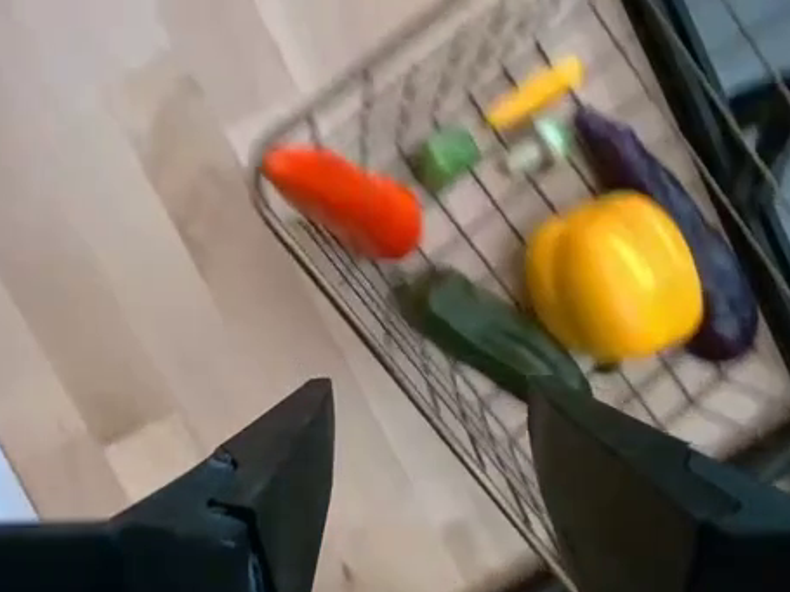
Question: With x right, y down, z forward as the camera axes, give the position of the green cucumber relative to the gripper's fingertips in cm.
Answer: [5.2, -1.0, 19.1]

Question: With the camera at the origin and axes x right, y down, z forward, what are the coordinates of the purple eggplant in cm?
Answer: [18.5, -1.9, 29.8]

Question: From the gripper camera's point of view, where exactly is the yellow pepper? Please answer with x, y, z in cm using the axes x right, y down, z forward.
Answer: [11.5, -1.8, 26.2]

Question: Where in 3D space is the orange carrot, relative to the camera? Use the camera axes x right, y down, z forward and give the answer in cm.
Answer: [-1.0, -4.4, 21.1]

